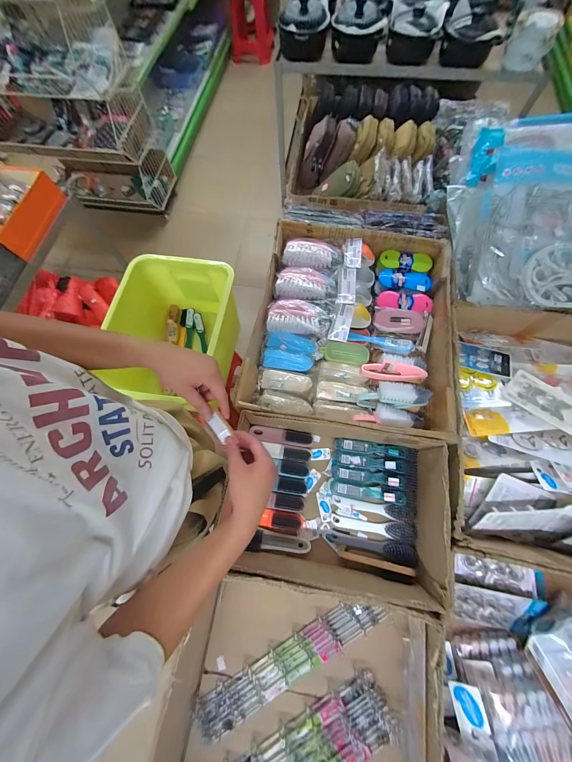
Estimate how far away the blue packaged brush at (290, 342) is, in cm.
74.6
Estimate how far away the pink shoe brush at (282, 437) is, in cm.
68.6
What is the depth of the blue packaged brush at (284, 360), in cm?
73.8
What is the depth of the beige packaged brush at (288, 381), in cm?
71.9
